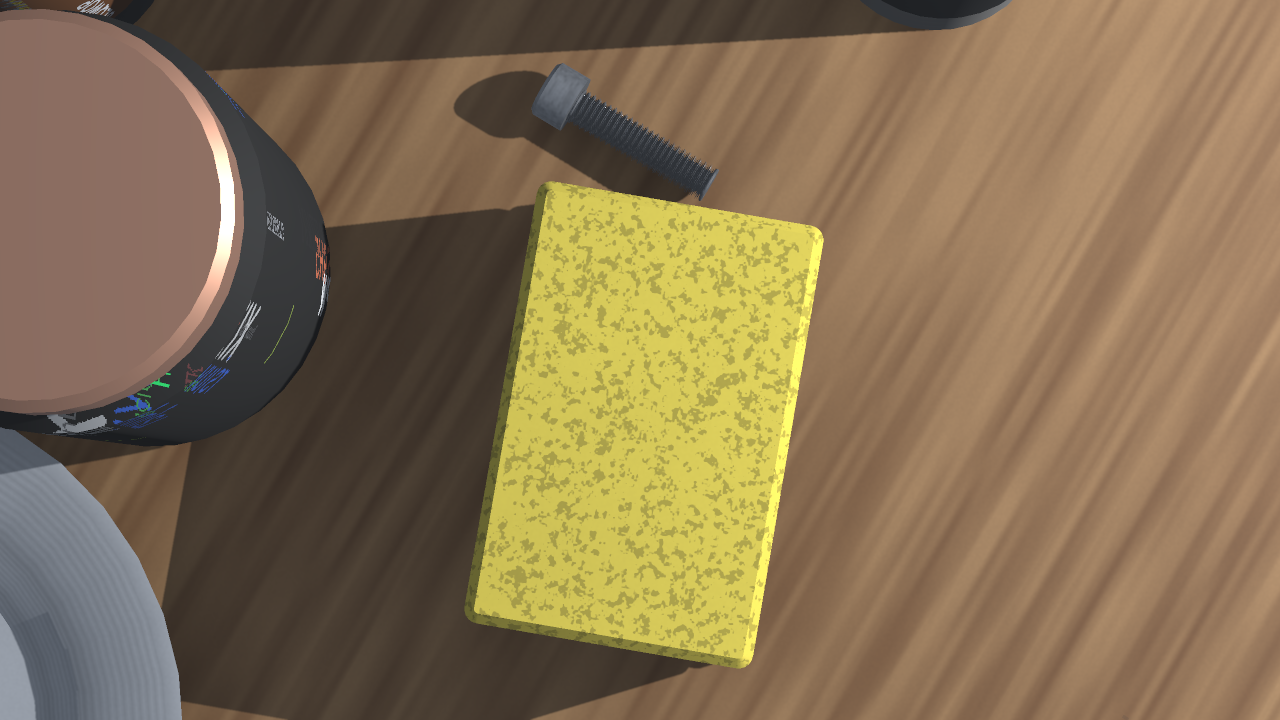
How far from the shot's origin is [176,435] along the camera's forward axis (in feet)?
1.86

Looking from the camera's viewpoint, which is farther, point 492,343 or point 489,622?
point 492,343

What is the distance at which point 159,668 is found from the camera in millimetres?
588

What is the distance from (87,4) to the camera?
0.57 m

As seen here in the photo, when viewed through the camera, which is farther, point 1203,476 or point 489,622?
point 1203,476

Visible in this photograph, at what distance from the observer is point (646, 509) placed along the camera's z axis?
565mm

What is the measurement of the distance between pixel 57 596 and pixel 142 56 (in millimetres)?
156

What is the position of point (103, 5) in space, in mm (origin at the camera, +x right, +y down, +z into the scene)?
(-108, -71, 582)

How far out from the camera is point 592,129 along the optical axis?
60.1 cm

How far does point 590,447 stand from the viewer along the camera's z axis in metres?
0.57

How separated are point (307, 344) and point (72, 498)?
0.06 m

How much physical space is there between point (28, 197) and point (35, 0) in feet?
0.28

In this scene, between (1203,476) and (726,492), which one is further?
(1203,476)

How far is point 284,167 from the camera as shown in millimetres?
552

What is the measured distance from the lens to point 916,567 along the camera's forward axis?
23.81 inches

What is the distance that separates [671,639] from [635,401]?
0.154 feet

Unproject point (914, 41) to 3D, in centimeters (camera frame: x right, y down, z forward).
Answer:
(5.8, -6.7, 61.0)

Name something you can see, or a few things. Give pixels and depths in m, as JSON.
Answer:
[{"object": "sponge", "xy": [644, 425], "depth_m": 0.566}]
